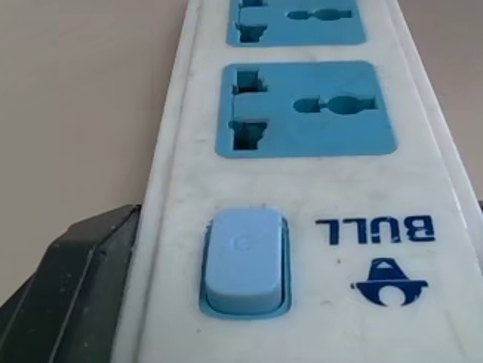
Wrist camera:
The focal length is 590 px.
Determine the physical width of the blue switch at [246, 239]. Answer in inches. 0.5 inches
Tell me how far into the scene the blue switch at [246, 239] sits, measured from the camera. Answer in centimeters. 8.4 centimeters
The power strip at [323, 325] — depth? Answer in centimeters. 7.7 centimeters
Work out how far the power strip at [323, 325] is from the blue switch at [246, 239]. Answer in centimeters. 1.6 centimeters
